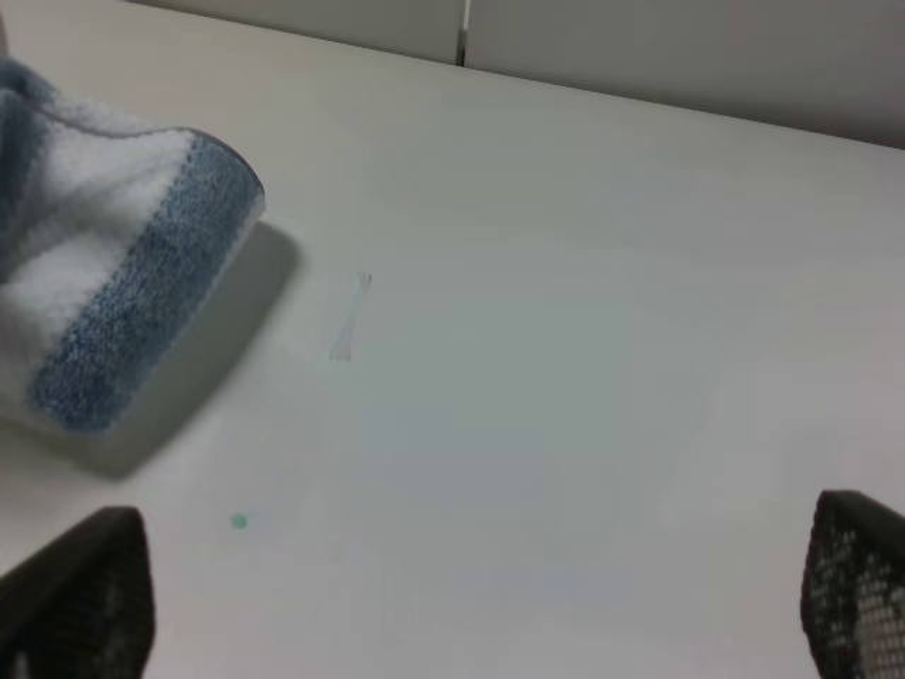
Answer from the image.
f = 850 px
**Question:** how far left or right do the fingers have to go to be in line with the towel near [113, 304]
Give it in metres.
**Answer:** left by 0.157

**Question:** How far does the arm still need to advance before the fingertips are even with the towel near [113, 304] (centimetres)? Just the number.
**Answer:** 27.4

